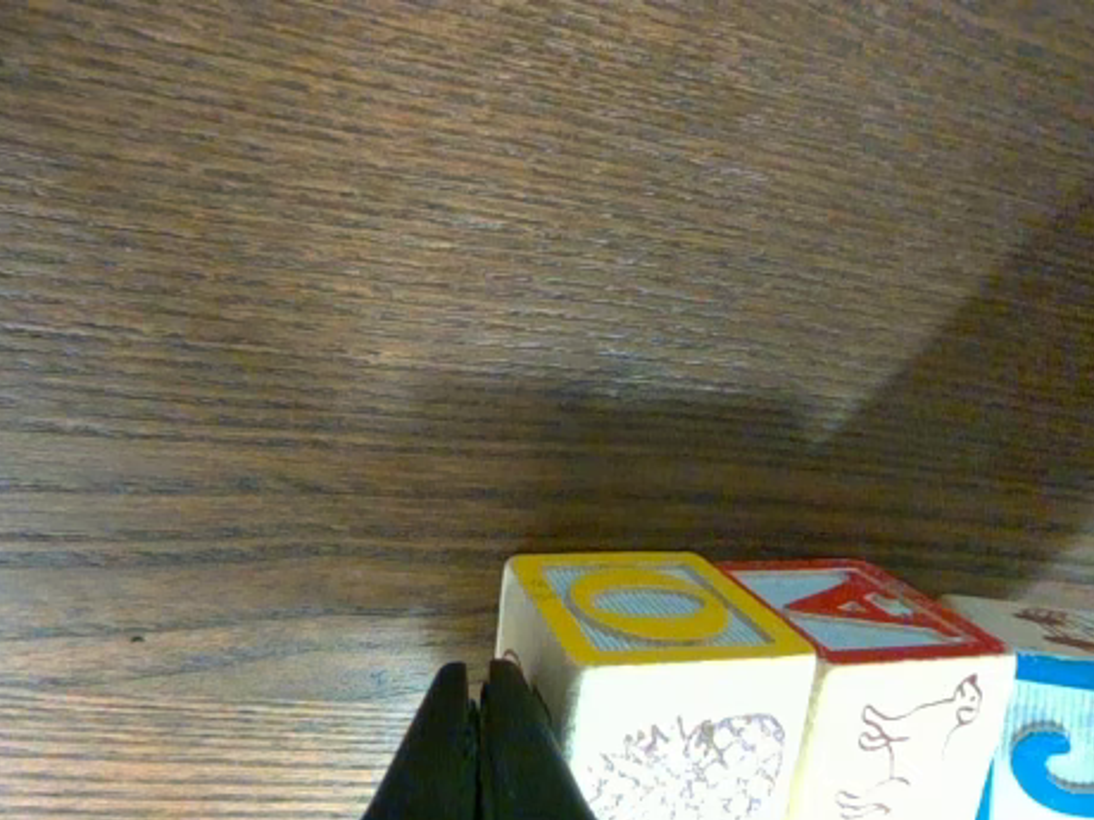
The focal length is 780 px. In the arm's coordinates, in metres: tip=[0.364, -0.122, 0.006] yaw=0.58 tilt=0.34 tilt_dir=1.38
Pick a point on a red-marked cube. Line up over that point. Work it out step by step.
Red-marked cube: pixel (843, 623)
Spot straight below the gripper: (455, 641)
Offset right in the picture ≈ 0.045 m
Offset up in the picture ≈ 0.009 m
Picture right, in the arm's axes = (cos(yaw), sin(yaw)) = (cos(0.58), sin(0.58)) = (0.836, 0.548)
Picture up, in the arm's axes = (-sin(yaw), cos(yaw)) = (-0.548, 0.836)
Move = offset right × picture right + offset up × picture up = 0.045 × (0.836, 0.548) + 0.009 × (-0.548, 0.836) = (0.033, 0.032) m
New position = tip + move = (0.364, -0.122) + (0.033, 0.032) = (0.397, -0.090) m
Distance to move = √(0.033² + 0.032²) = 0.046 m
Lined up before the move (within 0.02 m)? 0.046 ≥ 0.02, so no
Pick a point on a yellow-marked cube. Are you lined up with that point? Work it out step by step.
Yellow-marked cube: pixel (640, 642)
Spot straight below the gripper: (455, 641)
Offset right in the picture ≈ 0.015 m
Offset up in the picture ≈ 0.012 m
Picture right, in the arm's axes = (cos(yaw), sin(yaw)) = (cos(0.58), sin(0.58)) = (0.836, 0.548)
Picture up, in the arm's axes = (-sin(yaw), cos(yaw)) = (-0.548, 0.836)
Move = offset right × picture right + offset up × picture up = 0.015 × (0.836, 0.548) + 0.012 × (-0.548, 0.836) = (0.006, 0.018) m
New position = tip + move = (0.364, -0.122) + (0.006, 0.018) = (0.370, -0.104) m
Distance to move = √(0.006² + 0.018²) = 0.019 m
Lined up (within 0.02 m)? 0.019 < 0.02, so yes
